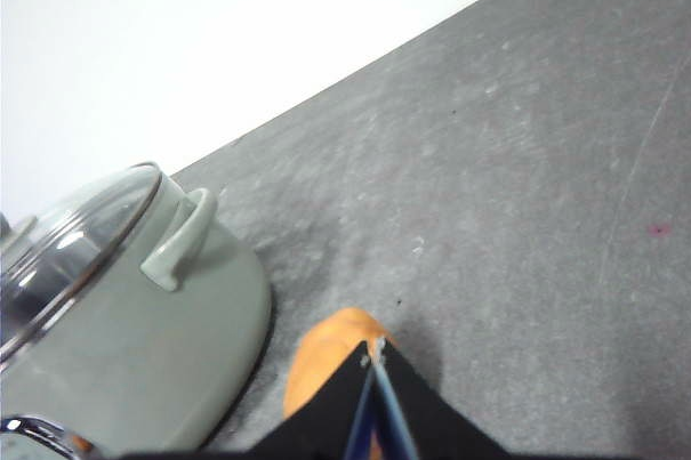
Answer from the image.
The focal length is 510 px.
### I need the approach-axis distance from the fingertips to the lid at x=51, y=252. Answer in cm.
24.7

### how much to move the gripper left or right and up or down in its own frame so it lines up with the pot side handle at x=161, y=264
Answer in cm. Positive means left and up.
[12.5, -4.3]

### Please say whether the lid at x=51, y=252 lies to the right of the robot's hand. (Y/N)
N.

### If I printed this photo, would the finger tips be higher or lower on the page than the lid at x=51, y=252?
Lower.

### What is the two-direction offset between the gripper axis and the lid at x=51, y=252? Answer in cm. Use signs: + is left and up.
[24.1, -6.7]

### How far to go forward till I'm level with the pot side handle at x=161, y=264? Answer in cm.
16.6

